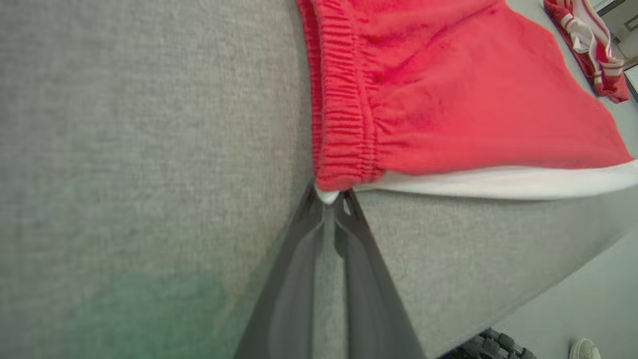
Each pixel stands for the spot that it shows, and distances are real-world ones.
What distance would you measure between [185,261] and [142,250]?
0.013 m

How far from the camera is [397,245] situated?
10.9cm

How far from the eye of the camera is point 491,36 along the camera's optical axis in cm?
18.1

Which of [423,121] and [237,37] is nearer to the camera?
[237,37]

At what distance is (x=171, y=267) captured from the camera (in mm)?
76

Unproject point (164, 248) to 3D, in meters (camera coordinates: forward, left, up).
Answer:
(0.076, 0.049, -0.025)

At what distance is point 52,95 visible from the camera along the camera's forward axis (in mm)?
70

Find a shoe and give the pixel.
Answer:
(588, 348)

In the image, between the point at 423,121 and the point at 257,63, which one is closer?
the point at 257,63

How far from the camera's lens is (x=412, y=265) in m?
0.111

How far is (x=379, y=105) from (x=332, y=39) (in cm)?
3.5

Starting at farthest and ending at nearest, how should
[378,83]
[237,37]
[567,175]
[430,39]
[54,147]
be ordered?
1. [567,175]
2. [430,39]
3. [378,83]
4. [237,37]
5. [54,147]

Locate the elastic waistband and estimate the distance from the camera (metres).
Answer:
(343, 124), 0.094 metres

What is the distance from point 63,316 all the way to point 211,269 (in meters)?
0.041

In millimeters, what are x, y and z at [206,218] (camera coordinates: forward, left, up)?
(81, 38, -16)

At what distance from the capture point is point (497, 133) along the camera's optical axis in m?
0.146

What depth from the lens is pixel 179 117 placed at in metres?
0.083

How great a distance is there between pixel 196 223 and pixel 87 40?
7.1cm

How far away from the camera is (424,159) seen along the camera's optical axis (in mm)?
113
